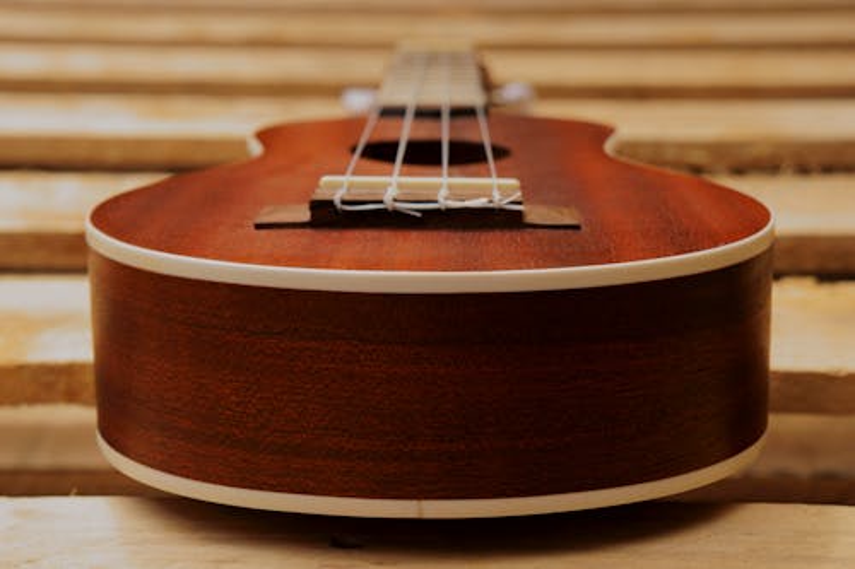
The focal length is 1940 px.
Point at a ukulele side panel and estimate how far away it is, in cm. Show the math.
Position in the image: (430, 385)
Endpoints: (96, 385), (763, 380)
Size in pixels = √((763 − 96)² + (385 − 380)²) = 667 px
Real size ≈ 17.3 cm
Distance = focal length × real size ÷ size in pixels = 1940 × 17.3 ÷ 667 = 50.3 cm
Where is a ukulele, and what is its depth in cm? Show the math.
Position in the image: (431, 313)
Endpoints: (93, 318), (765, 313)
Size in pixels = √((765 − 93)² + (318 − 313)²) = 672 px
Real size ≈ 17.7 cm
Distance = focal length × real size ÷ size in pixels = 1940 × 17.7 ÷ 672 = 51.1 cm
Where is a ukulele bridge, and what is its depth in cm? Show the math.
Position in the image: (416, 204)
Endpoints: (265, 207), (577, 214)
Size in pixels = √((577 − 265)² + (214 − 207)²) = 312 px
Real size ≈ 8.8 cm
Distance = focal length × real size ÷ size in pixels = 1940 × 8.8 ÷ 312 = 54.7 cm
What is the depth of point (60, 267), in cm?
74.2
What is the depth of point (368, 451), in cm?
50.1
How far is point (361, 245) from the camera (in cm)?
52.0
